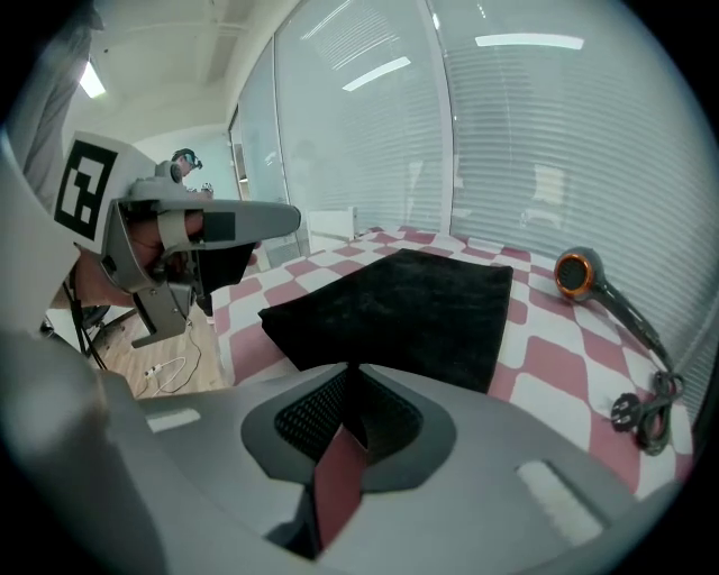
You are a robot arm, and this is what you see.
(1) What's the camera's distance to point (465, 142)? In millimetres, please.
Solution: Close to 343 mm.
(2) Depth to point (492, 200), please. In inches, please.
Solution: Close to 14.5 in.
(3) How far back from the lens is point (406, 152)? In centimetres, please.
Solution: Around 47.0 cm.
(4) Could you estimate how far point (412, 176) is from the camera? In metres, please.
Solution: Maybe 0.498 m.
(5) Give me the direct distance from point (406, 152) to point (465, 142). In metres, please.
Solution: approx 0.193 m
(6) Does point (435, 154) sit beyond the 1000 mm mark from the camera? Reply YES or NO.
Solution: NO
